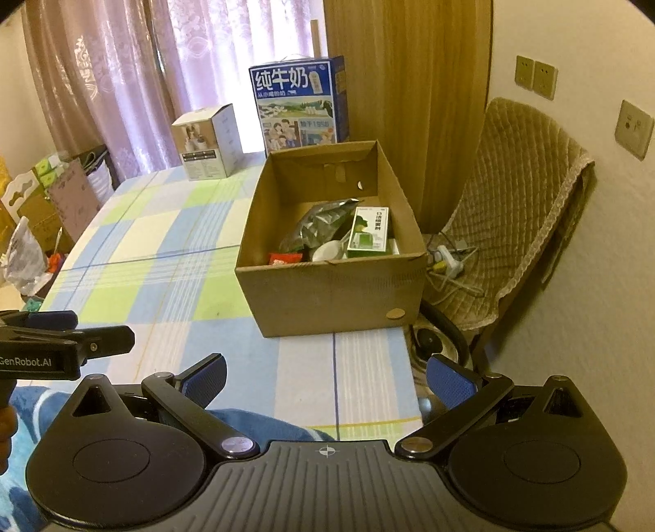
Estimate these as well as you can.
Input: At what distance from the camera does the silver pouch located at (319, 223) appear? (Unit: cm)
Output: 49 centimeters
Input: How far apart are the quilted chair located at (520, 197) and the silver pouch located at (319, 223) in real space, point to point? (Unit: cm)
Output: 55 centimeters
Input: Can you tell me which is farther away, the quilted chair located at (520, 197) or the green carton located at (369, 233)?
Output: The quilted chair
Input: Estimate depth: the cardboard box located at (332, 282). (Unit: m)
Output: 0.34 meters
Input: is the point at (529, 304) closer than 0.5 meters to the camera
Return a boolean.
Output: False
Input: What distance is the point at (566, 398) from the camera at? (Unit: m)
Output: 0.07 meters
